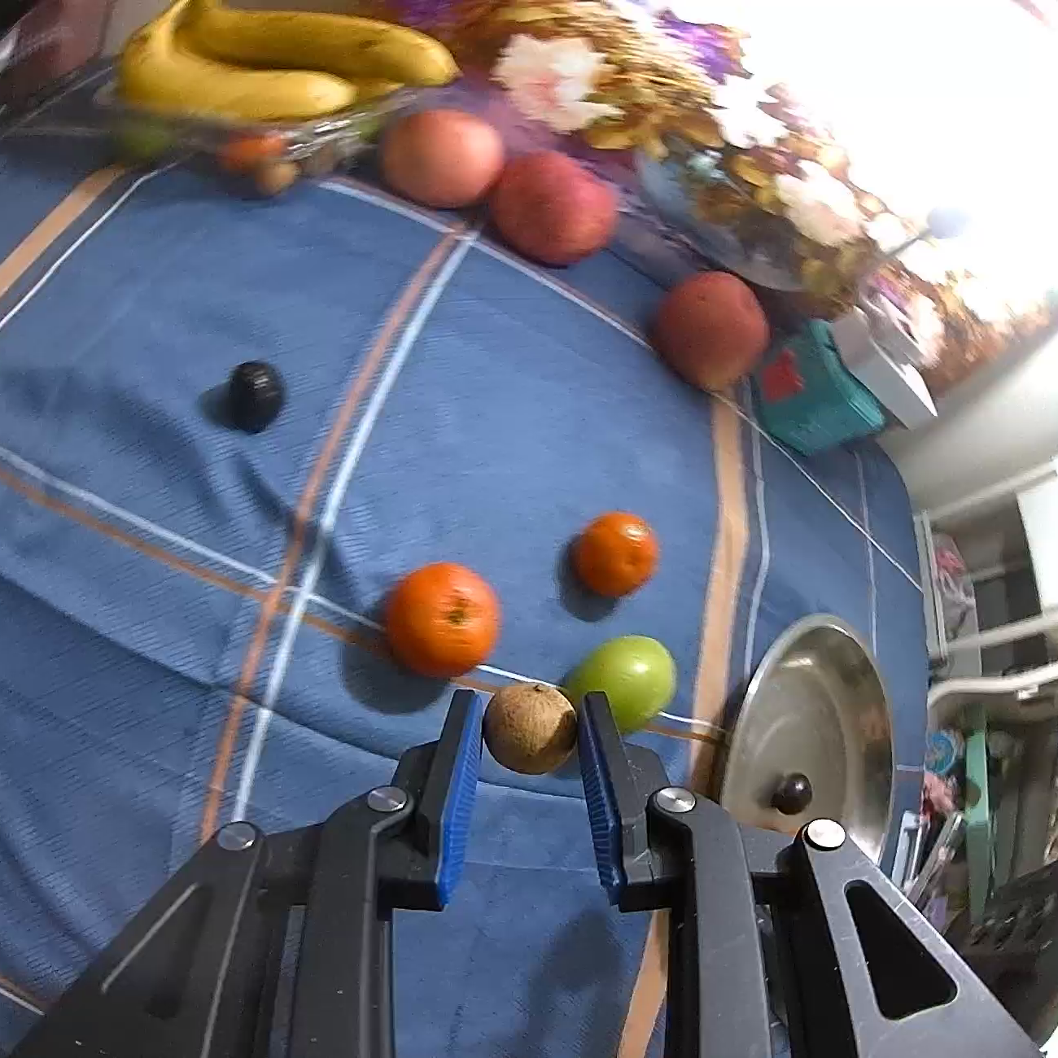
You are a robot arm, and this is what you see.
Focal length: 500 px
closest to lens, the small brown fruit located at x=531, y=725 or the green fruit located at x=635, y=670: the small brown fruit
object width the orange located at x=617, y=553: 4 cm
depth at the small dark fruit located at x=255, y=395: 16 cm
